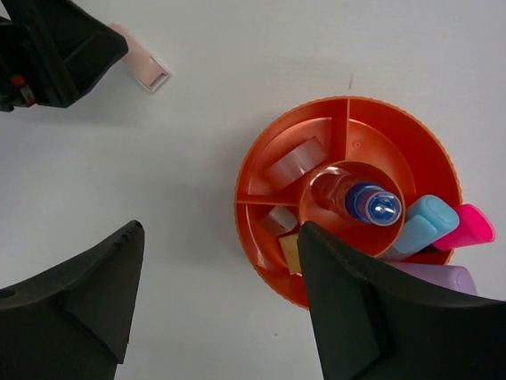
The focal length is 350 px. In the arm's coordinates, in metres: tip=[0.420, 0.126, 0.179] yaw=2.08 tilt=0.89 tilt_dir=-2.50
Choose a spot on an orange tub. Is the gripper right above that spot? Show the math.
Orange tub: at (250, 171)
Going straight down, the gripper lands at: (245, 211)
Gap right in the image ≈ 0.004 m
Gap up in the image ≈ 0.029 m
Image right, in the arm's axes = (cos(yaw), sin(yaw)) = (cos(2.08), sin(2.08)) = (-0.487, 0.873)
Image up, in the arm's axes = (-sin(yaw), cos(yaw)) = (-0.873, -0.487)
Move = gap right * image right + gap up * image up = 0.004 * (-0.487, 0.873) + 0.029 * (-0.873, -0.487) = (-0.027, -0.011) m
New position = tip + move = (0.420, 0.126) + (-0.027, -0.011) = (0.393, 0.115) m
Length of the move = sqrt((-0.027)^2 + (-0.011)^2) = 0.029 m
Lined up (within 0.02 m)? 0.029 >= 0.02, so no
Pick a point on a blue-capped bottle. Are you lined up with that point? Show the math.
Blue-capped bottle: at (372, 204)
Going straight down, the gripper lands at: (245, 211)
Gap right in the image ≈ 0.070 m
Gap up in the image ≈ 0.009 m
Image right, in the arm's axes = (cos(yaw), sin(yaw)) = (cos(2.08), sin(2.08)) = (-0.487, 0.873)
Image up, in the arm's axes = (-sin(yaw), cos(yaw)) = (-0.873, -0.487)
Move = gap right * image right + gap up * image up = 0.070 * (-0.487, 0.873) + 0.009 * (-0.873, -0.487) = (-0.042, 0.057) m
New position = tip + move = (0.420, 0.126) + (-0.042, 0.057) = (0.378, 0.183) m
Length of the move = sqrt((-0.042)^2 + 0.057^2) = 0.071 m
Lined up (within 0.02 m)? 0.071 >= 0.02, so no
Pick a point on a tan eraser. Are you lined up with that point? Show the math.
Tan eraser: at (290, 251)
Going straight down, the gripper lands at: (245, 211)
Gap right in the image ≈ 0.033 m
Gap up in the image ≈ -0.036 m
Image right, in the arm's axes = (cos(yaw), sin(yaw)) = (cos(2.08), sin(2.08)) = (-0.487, 0.873)
Image up, in the arm's axes = (-sin(yaw), cos(yaw)) = (-0.873, -0.487)
Move = gap right * image right + gap up * image up = 0.033 * (-0.487, 0.873) + (-0.036) * (-0.873, -0.487) = (0.015, 0.046) m
New position = tip + move = (0.420, 0.126) + (0.015, 0.046) = (0.435, 0.172) m
Length of the move = sqrt(0.015^2 + 0.046^2) = 0.048 m
Lined up (within 0.02 m)? 0.048 >= 0.02, so no
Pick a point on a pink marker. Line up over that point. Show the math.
Pink marker: at (468, 227)
Going straight down, the gripper lands at: (245, 211)
Gap right in the image ≈ 0.130 m
Gap up in the image ≈ -0.006 m
Image right, in the arm's axes = (cos(yaw), sin(yaw)) = (cos(2.08), sin(2.08)) = (-0.487, 0.873)
Image up, in the arm's axes = (-sin(yaw), cos(yaw)) = (-0.873, -0.487)
Move = gap right * image right + gap up * image up = 0.130 * (-0.487, 0.873) + (-0.006) * (-0.873, -0.487) = (-0.058, 0.116) m
New position = tip + move = (0.420, 0.126) + (-0.058, 0.116) = (0.362, 0.242) m
Length of the move = sqrt((-0.058)^2 + 0.116^2) = 0.130 m
Lined up before moving (within 0.02 m)? 0.130 >= 0.02, so no
